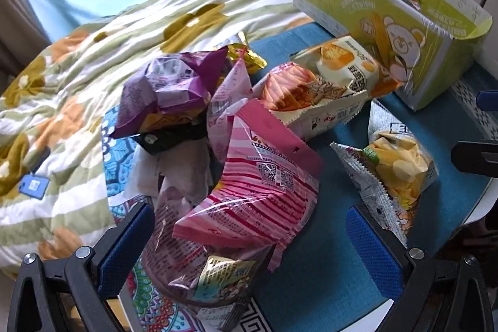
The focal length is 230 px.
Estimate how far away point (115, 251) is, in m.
0.068
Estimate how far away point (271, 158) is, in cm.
16.0
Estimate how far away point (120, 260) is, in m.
0.070
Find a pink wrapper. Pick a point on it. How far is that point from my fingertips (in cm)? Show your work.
Where the fingertips would meet: at (250, 200), depth ≈ 13.1 cm
Pink wrapper: at (262, 201), depth ≈ 14.8 cm
Ahead = object depth - fingertip depth = 14.8 - 13.1 = 1.7 cm
Right of the fingertips ≈ 0.8 cm
Down from the fingertips ≈ 0.5 cm
Total distance = √(ahead² + right² + down²) = √(1.7² + 0.8² + 0.5²) = 1.9 cm
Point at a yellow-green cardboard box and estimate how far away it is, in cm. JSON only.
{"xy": [427, 47], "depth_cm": 17.0}
